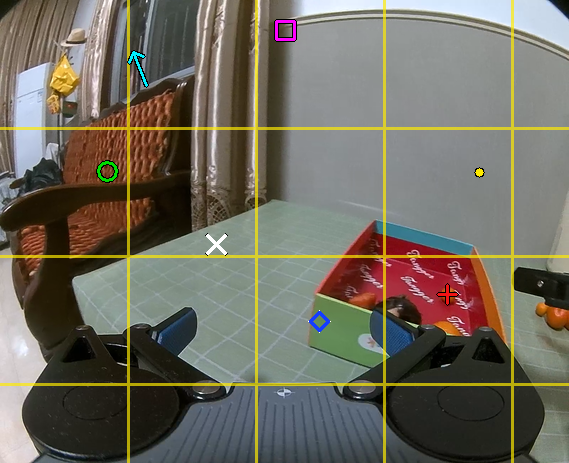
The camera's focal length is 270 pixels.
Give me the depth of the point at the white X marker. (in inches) roughly 17.0 in
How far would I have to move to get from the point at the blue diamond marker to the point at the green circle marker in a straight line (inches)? roughly 46.5 in
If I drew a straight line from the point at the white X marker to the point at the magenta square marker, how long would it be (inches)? roughly 26.5 in
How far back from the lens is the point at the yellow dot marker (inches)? roughly 18.7 in
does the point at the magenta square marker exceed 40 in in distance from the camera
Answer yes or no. no
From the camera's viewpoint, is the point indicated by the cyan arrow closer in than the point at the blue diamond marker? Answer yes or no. no
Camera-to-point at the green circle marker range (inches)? roughly 38.1 in
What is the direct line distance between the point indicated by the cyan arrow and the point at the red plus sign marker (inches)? roughly 87.1 in
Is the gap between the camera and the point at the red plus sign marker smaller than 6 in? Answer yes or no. no
